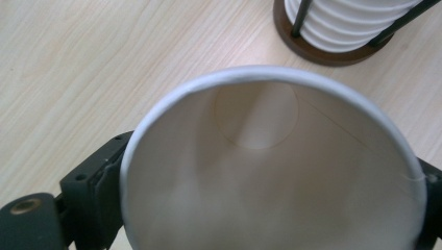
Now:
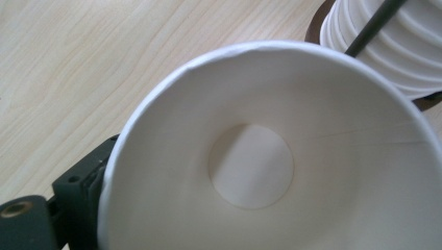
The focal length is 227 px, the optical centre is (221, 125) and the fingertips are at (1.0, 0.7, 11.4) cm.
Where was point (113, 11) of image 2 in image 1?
out of view
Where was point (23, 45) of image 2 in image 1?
[27, 21]
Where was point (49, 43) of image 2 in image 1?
[51, 18]
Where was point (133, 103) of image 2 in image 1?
[131, 66]
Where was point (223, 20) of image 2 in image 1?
out of view
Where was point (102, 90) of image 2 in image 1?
[103, 56]
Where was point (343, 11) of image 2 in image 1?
out of view
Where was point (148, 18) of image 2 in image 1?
out of view
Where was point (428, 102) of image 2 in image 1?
[373, 48]
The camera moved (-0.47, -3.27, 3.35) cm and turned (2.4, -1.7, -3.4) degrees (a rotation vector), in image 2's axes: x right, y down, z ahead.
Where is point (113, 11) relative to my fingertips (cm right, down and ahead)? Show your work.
Match in image 1: out of view, so can't triangulate
Depth ≈ 19.1 cm
Right of the camera = (x − centre x) × depth ÷ focal length = (113 − 221) × 19.1 ÷ 227 = -9.1 cm
Down from the camera = (y − centre y) × depth ÷ focal length = (11 − 125) × 19.1 ÷ 227 = -9.6 cm
Offset = (right, down, depth) − fingertips = (-9.1, -9.6, 19.1) − (1.0, 0.7, 11.4) = (-10.1, -10.3, 7.7) cm
Between the fingers? no
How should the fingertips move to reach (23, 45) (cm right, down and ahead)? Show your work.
Match in image 1: (27, 21)
Lens distortion: small
Corrected for the turn = (27, 21) rotated by (-2.4, 1.7, 3.4) degrees = (48, 24)
Disparity in x = 48 − 23 = 25 px
Pixels from centre = 48 − 221 = -173 px
Depth = (focal length × move right − pixels from centre × move ahead) ÷ disparity = (227 × (-0.47) − (-173) × 3.35) ÷ 25 = (-106.69 − (-579.55)) ÷ 25 = 472.86 ÷ 25 = 18.9 cm
Right of the camera = (x − centre x) × depth ÷ focal length = (23 − 221) × 18.9 ÷ 227 = -16.5 cm
Down from the camera = (y − centre y) × depth ÷ focal length = (45 − 125) × 18.9 ÷ 227 = -6.7 cm
Offset = (right, down, depth) − fingertips = (-16.5, -6.7, 18.9) − (1.0, 0.7, 11.4) = (-17.5, -7.4, 7.5) cm
Between the fingers? no
